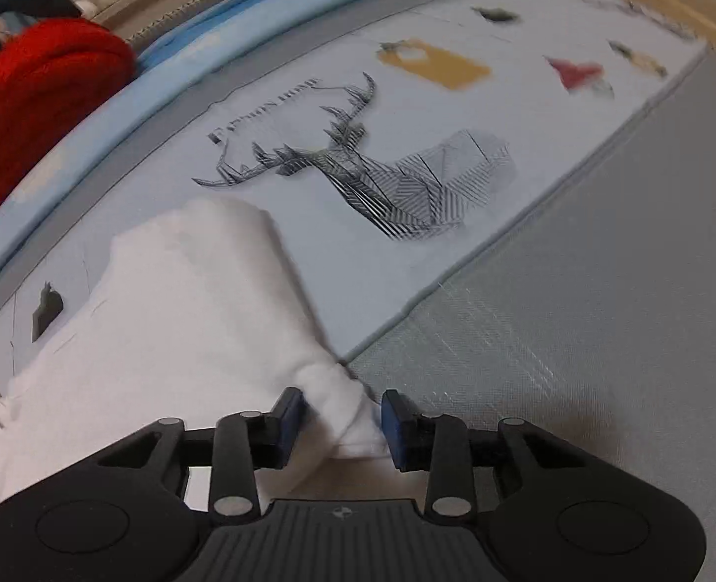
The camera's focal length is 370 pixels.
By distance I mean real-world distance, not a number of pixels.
spatial distance point [535, 32] to point [116, 245] ... 498mm
point [121, 382] camera depth ... 212mm
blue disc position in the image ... Not in the image
